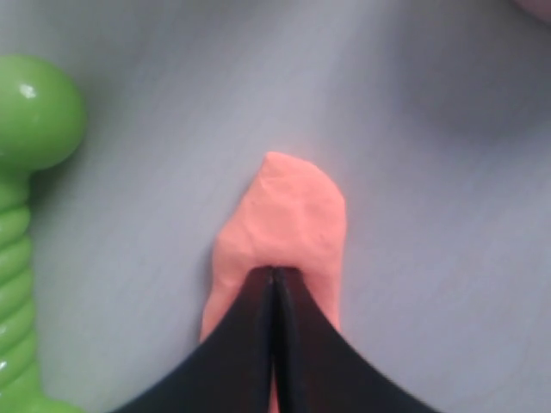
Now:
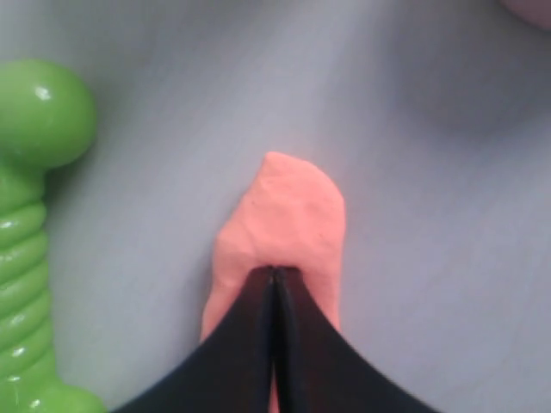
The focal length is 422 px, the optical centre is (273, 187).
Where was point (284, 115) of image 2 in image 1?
[275, 99]
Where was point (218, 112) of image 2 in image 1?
[195, 95]
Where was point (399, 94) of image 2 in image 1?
[414, 72]
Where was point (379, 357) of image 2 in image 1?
hidden
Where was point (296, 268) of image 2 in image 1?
moved
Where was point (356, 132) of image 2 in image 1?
[362, 120]
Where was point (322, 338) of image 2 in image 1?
on the gripper
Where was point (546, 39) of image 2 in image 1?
out of view
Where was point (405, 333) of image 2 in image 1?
[418, 354]
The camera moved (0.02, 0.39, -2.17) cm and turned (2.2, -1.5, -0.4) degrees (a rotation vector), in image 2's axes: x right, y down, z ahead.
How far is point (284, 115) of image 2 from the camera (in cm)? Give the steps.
In image 1: (275, 99)
Lens distortion: small
With the camera's turn undone = (275, 99) rotated by (-2.2, 1.5, 0.4) degrees = (287, 116)
Parallax in x = 287 - 284 = 3 px, too small to triangulate
Depth by eye ≈ 13.2 cm
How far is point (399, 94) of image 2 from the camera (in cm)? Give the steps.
In image 1: (414, 72)
Lens distortion: small
With the camera's turn undone = (414, 72) rotated by (-2.2, 1.5, 0.4) degrees = (426, 89)
Parallax in x = 426 - 399 = 27 px
Pixels from centre = 426 - 273 = 153 px
Depth = (focal length · move right - pixels from centre · move ahead) / parallax = (422 · 0.02 - 153 · (-2.17)) / 27 = (8.44 - (-332.01)) / 27 = 340.45 / 27 = 12.6 cm
